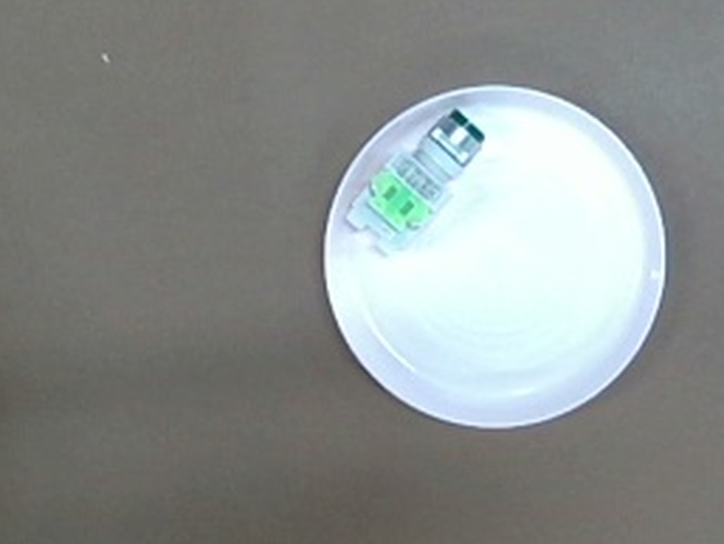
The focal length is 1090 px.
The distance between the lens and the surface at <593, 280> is 0.590 m.
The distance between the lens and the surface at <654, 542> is 0.601 m.
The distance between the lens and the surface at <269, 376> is 0.625 m.
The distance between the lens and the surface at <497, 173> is 0.595 m.
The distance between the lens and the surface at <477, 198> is 0.598 m.
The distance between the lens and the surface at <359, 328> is 0.602 m.
